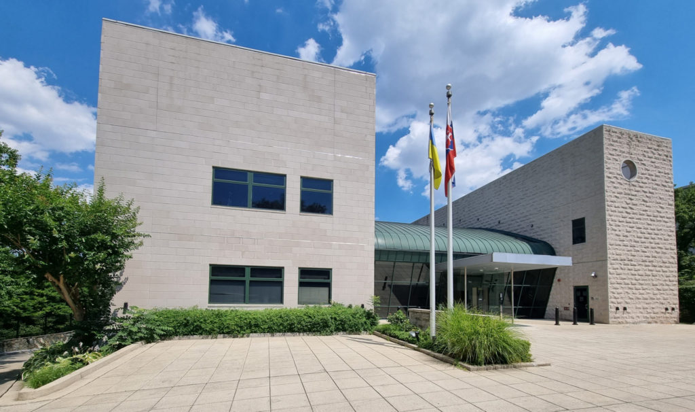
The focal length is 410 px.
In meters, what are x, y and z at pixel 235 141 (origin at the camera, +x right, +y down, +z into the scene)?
(-4.46, -2.56, 16.38)

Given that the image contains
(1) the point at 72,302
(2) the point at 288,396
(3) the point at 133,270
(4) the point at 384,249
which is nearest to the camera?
(2) the point at 288,396

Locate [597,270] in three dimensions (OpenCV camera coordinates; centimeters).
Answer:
(1427, 370, 2339)

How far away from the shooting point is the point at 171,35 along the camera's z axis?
16.1 meters

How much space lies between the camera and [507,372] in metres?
8.97

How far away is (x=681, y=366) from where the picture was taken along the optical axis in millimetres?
10102

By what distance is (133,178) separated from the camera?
592 inches

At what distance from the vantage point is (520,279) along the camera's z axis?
26.9 metres

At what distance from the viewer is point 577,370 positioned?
940 centimetres

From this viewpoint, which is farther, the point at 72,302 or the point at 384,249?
the point at 384,249

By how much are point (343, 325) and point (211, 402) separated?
28.7 feet

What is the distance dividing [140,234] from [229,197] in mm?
3523

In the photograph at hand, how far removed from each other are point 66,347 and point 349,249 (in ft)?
32.8

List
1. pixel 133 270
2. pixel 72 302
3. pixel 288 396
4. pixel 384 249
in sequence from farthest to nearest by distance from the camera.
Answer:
1. pixel 384 249
2. pixel 133 270
3. pixel 72 302
4. pixel 288 396

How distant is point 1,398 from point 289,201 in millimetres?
10547

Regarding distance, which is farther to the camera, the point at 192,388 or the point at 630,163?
the point at 630,163

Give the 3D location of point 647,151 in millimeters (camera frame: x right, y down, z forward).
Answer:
(18045, -3242, 24625)

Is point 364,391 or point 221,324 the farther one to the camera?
point 221,324

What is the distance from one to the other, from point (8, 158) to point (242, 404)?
63.5ft

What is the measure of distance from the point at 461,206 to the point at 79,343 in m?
33.4

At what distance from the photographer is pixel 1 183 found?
12703 mm

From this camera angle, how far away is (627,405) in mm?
6648

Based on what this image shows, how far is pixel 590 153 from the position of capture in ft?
80.0
